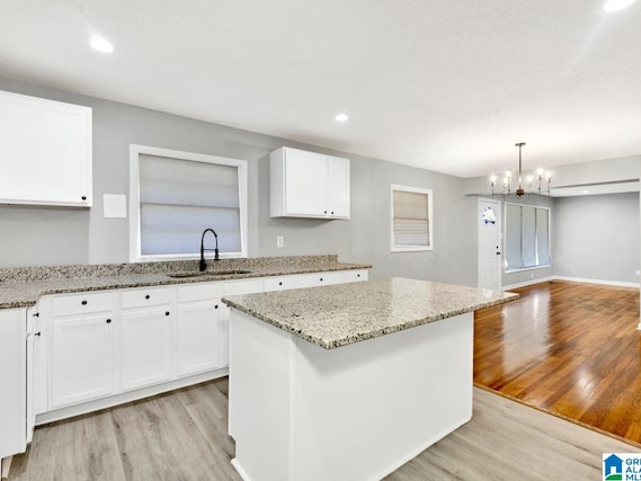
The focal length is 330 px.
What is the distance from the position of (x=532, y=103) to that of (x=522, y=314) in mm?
3552

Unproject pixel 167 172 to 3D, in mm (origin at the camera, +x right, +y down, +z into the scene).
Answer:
(-1476, -650, 3112)

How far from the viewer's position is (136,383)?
2.43 meters

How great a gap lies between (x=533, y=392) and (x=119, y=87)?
409 centimetres

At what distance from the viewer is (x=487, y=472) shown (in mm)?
1748

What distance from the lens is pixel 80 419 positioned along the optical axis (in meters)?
2.22

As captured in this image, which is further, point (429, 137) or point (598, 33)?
point (429, 137)

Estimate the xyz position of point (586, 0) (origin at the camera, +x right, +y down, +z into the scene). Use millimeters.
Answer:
(1302, -1177, 1629)

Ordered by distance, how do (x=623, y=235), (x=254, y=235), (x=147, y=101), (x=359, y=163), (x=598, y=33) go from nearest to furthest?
(x=598, y=33) → (x=147, y=101) → (x=254, y=235) → (x=359, y=163) → (x=623, y=235)

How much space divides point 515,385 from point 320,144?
3.25 meters

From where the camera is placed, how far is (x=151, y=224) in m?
3.02

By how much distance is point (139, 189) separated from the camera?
294 cm

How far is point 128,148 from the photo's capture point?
2.86 meters

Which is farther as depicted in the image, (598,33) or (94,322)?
(94,322)

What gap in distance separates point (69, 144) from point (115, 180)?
1.58ft

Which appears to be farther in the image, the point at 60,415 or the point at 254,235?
the point at 254,235

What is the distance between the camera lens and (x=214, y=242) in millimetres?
3377

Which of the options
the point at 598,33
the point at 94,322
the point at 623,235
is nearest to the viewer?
the point at 598,33

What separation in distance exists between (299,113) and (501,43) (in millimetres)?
1722

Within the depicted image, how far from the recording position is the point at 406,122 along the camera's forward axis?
3376 mm

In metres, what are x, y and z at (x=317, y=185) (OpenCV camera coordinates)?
(-0.04, -0.64, 3.80)

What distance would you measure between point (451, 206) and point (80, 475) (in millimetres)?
6040

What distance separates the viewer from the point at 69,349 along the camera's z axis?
218 cm
